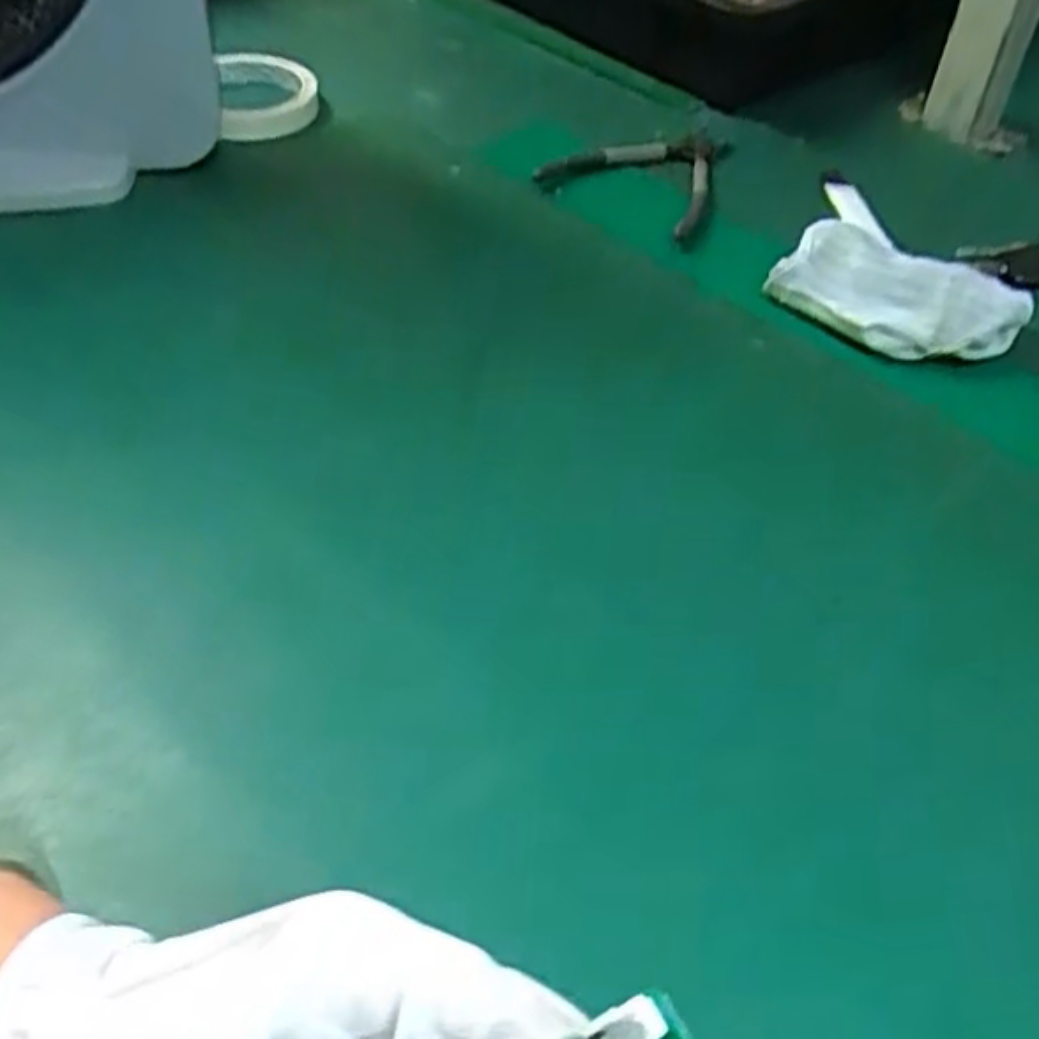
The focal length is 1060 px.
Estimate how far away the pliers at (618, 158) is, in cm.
69.2
